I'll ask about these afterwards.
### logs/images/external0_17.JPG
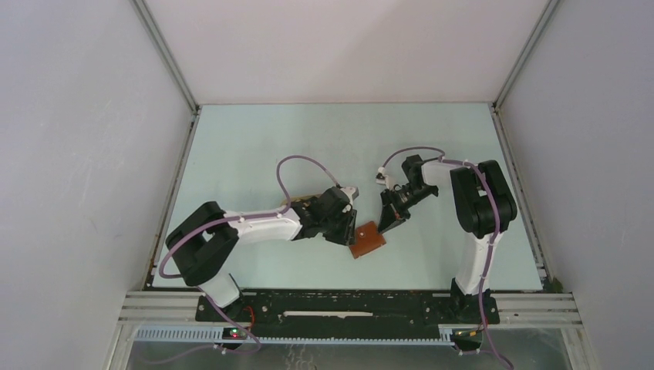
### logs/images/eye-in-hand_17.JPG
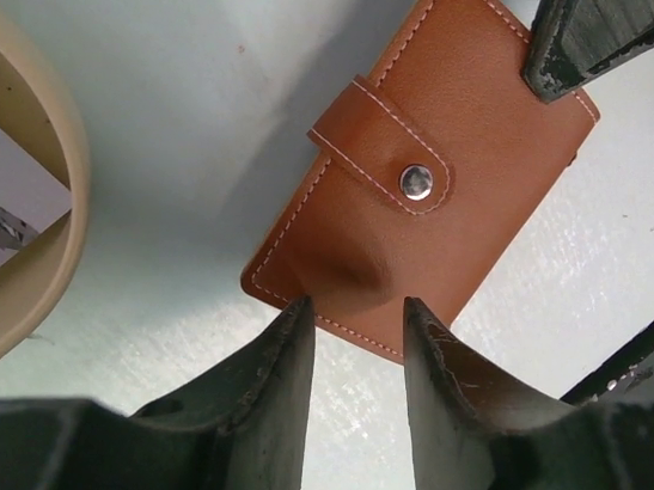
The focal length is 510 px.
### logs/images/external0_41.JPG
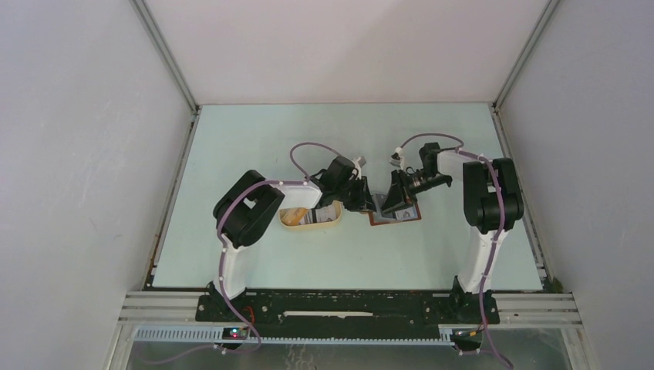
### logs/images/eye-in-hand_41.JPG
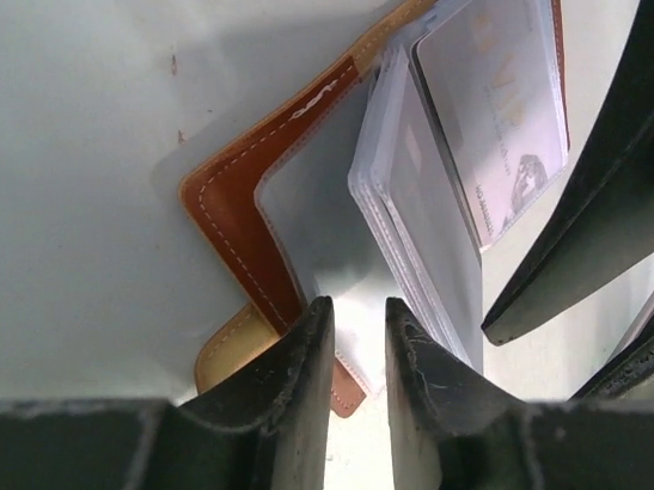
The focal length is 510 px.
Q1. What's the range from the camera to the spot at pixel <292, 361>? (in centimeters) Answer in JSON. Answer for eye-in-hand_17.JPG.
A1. {"value_cm": 10.1}

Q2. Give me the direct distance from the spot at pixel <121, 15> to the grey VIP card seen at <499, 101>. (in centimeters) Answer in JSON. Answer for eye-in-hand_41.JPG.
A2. {"value_cm": 12.5}

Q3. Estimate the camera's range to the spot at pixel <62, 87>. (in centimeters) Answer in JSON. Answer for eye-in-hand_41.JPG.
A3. {"value_cm": 9.9}

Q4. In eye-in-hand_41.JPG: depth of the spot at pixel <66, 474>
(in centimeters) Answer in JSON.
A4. {"value_cm": 3.2}

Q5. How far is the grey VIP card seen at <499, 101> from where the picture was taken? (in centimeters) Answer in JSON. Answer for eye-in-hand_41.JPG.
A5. {"value_cm": 17.6}

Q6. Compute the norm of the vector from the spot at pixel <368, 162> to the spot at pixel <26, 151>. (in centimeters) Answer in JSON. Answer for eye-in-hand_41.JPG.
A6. {"value_cm": 6.4}

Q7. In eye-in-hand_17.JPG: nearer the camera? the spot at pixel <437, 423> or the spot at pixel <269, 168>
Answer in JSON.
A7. {"value": "spot at pixel <437, 423>"}

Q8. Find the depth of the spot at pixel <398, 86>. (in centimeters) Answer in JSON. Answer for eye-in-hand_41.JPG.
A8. {"value_cm": 13.1}

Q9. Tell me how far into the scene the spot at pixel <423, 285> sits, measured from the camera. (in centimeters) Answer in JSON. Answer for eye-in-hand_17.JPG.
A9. {"value_cm": 15.8}

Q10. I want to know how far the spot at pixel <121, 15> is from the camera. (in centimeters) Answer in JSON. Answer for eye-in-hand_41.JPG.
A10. {"value_cm": 10.1}

